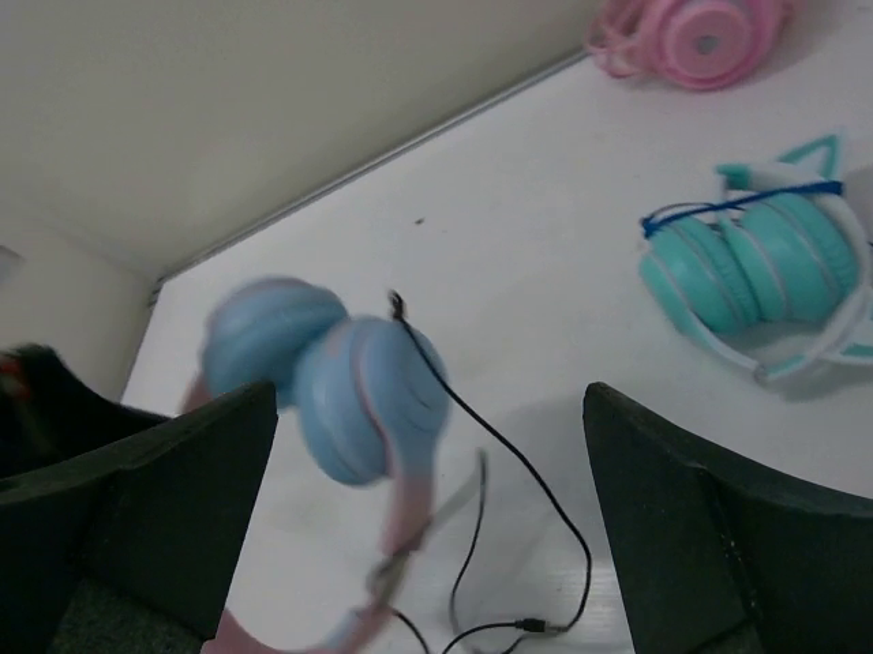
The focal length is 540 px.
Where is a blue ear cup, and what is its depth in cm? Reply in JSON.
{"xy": [262, 330], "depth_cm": 27.2}
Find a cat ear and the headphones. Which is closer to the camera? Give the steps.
Cat ear: at (820, 156), depth ≈ 35.9 cm
Headphones: at (701, 44), depth ≈ 45.8 cm
Compare the depths: 35.9 < 45.8
Closer: cat ear
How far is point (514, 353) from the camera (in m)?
0.48
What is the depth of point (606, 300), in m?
0.46
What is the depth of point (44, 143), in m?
0.77
